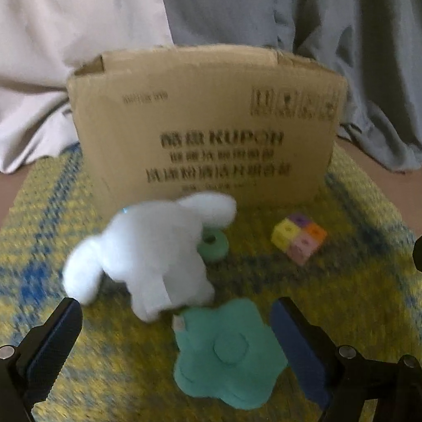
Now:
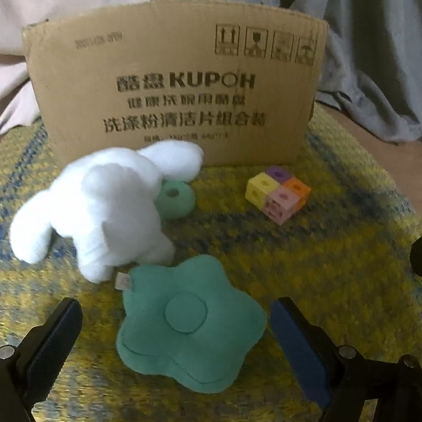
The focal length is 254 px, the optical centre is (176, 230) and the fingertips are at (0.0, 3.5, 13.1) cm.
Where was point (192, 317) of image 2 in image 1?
[236, 351]
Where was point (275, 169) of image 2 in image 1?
[297, 214]
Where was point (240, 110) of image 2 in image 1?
[268, 163]
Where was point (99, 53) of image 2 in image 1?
[145, 110]
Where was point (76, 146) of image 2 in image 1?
[120, 194]
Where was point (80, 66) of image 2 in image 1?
[127, 121]
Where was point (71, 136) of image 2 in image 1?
[115, 185]
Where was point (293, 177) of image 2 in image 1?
[312, 221]
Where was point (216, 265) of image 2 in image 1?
[252, 306]
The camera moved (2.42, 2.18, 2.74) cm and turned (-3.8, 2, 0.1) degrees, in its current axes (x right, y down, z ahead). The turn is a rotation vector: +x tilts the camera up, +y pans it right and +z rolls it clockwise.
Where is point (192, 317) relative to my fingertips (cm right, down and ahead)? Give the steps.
Same point in image 1: (236, 351)
Lens distortion: too large to triangulate
Estimated depth: about 11.9 cm
Right of the camera: about 0.7 cm
Down from the camera: about 4.3 cm
From the fingertips = (right, down, depth) - fingertips = (0.7, 4.3, 11.9) - (0.0, 3.5, 13.1) = (0.7, 0.8, -1.2) cm
Would the fingertips close on that exact spot? yes
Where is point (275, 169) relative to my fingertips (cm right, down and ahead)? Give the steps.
Same point in image 1: (297, 214)
Lens distortion: too large to triangulate
Estimated depth: about 20.2 cm
Right of the camera: about 8.4 cm
Down from the camera: about -5.2 cm
From the fingertips = (right, down, depth) - fingertips = (8.4, -5.2, 20.2) - (0.0, 3.5, 13.1) = (8.4, -8.7, 7.1) cm
Would the fingertips close on that exact spot? no
